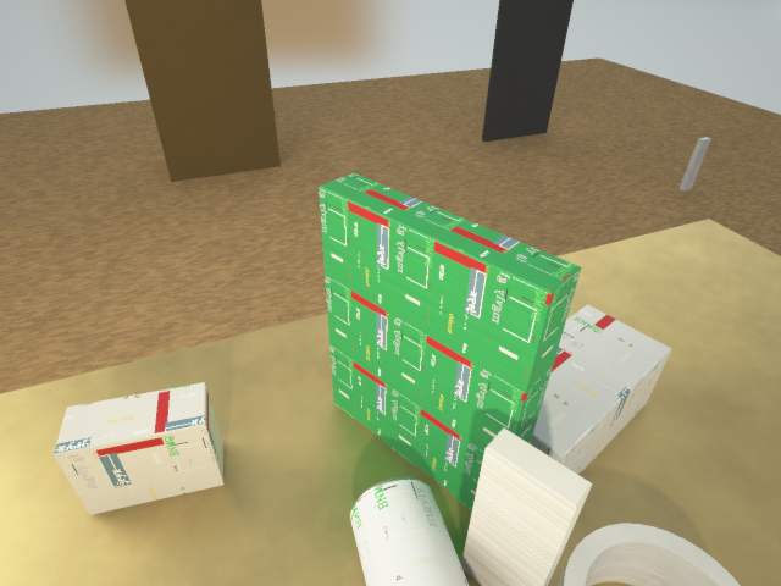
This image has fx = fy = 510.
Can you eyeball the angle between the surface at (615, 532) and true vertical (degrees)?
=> 90°
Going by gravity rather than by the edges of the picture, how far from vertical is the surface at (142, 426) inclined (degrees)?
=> 90°
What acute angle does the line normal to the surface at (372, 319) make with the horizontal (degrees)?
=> 0°
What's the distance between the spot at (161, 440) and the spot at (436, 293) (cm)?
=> 19.4 cm
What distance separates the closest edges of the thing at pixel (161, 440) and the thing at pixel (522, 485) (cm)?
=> 16.9 cm
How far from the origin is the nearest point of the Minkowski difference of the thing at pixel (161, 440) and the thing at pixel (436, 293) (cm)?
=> 8.9 cm
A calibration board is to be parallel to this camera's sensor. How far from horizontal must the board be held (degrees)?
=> 53°
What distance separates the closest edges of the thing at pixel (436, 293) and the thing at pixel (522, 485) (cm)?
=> 1.9 cm
